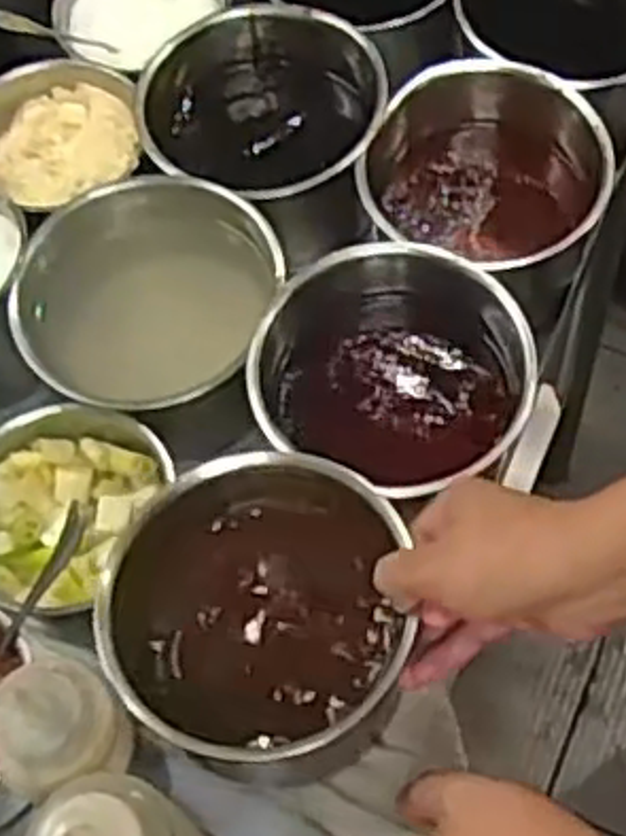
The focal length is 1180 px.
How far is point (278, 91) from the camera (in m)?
0.74
